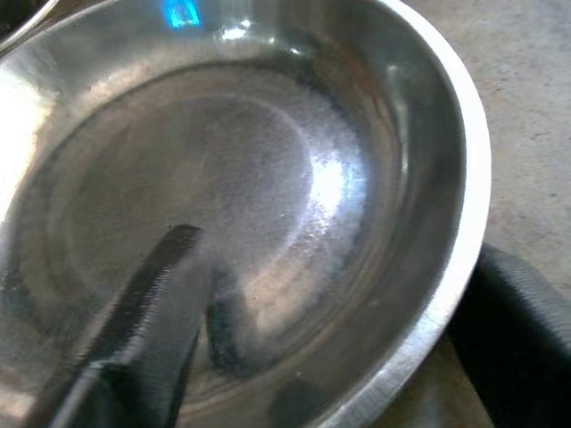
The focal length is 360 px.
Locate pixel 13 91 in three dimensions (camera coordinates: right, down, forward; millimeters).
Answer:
(-107, -45, 141)

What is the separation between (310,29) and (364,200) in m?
0.07

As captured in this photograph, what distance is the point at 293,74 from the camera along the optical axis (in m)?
0.15

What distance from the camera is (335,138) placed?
0.427 feet

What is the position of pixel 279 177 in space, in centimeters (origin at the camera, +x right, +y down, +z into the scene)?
(-0.3, -1.0, 12.6)

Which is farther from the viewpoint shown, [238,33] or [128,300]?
[238,33]

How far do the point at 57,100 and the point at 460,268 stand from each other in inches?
6.44

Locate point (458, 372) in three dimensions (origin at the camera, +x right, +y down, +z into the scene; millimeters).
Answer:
(41, 40, 87)

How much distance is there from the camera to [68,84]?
15.2cm

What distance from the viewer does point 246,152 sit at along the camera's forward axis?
0.14 metres

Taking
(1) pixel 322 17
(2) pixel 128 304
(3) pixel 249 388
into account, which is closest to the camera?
(2) pixel 128 304

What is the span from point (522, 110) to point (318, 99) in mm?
71

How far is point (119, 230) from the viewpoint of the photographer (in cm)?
12.9

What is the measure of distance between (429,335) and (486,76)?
0.11 metres

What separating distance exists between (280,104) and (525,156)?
0.09 meters

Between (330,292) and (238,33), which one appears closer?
(330,292)

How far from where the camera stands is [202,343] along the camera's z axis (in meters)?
0.10

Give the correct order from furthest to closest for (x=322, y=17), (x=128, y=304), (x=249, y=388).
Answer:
(x=322, y=17) > (x=249, y=388) > (x=128, y=304)

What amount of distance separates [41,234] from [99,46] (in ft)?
0.27

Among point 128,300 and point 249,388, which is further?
point 249,388

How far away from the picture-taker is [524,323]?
0.204 ft

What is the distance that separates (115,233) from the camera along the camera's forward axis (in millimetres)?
129

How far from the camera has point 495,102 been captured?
12.9 centimetres
